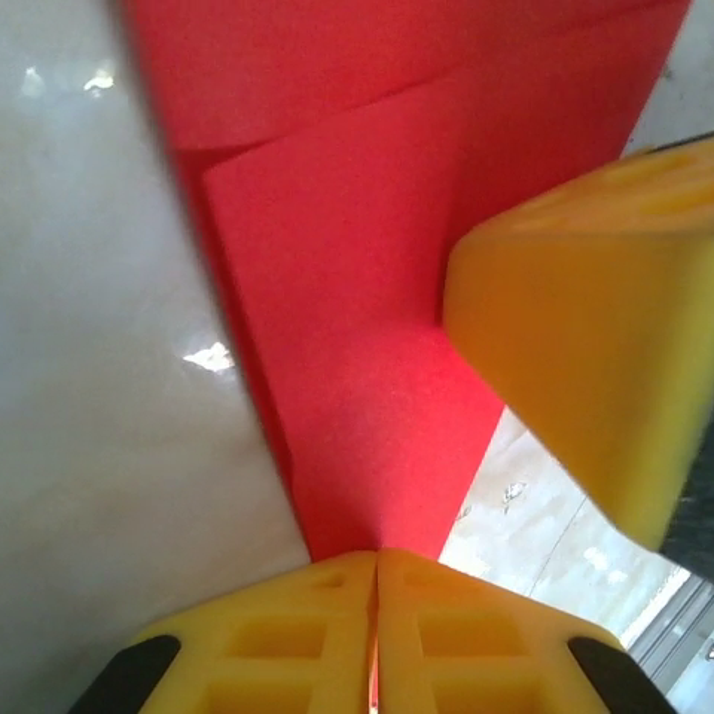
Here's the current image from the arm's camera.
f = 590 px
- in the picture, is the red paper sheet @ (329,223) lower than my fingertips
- No.
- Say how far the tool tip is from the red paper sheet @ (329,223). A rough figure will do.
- The Euclidean distance from the gripper fingertips to the red paper sheet @ (329,223) is 0.06 metres.
